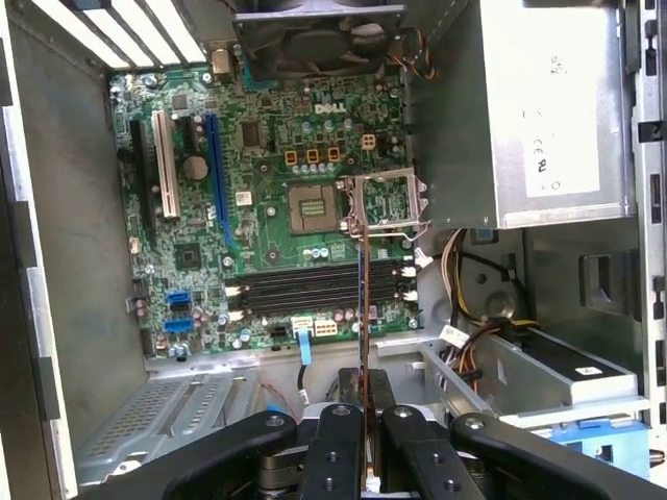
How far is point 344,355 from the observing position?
38.4 cm

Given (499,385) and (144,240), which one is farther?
(144,240)

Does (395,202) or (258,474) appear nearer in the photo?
(258,474)

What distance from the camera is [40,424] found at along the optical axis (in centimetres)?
20.1

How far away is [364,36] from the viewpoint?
0.24 metres

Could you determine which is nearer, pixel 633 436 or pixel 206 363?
pixel 633 436

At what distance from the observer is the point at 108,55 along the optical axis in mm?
313

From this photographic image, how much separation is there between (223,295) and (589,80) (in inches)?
11.88

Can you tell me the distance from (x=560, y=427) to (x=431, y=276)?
0.17 m

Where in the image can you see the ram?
(363,345)

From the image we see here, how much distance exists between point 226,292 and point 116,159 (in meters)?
0.15

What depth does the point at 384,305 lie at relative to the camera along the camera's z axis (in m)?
0.37

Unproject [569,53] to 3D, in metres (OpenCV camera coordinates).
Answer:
(0.128, -0.109, 0.221)

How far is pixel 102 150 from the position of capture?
325 millimetres

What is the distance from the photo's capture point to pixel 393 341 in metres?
0.38

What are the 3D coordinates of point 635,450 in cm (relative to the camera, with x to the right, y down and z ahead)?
(16.8, 10.9, 22.7)

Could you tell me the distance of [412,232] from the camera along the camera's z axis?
1.146 feet

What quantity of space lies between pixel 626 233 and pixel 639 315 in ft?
0.15
